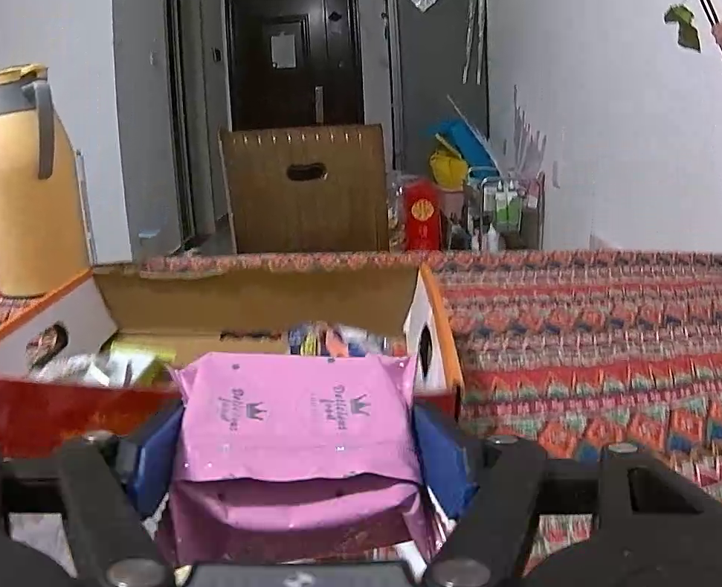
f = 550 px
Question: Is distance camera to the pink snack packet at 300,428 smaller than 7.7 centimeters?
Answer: no

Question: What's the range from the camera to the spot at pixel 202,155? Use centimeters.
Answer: 402.6 centimeters

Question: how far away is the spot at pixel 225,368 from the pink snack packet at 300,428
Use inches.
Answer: 1.1 inches

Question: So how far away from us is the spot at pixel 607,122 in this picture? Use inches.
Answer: 55.3 inches

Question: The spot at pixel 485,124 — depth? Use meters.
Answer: 3.023 meters

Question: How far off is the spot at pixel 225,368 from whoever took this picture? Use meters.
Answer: 0.140 meters

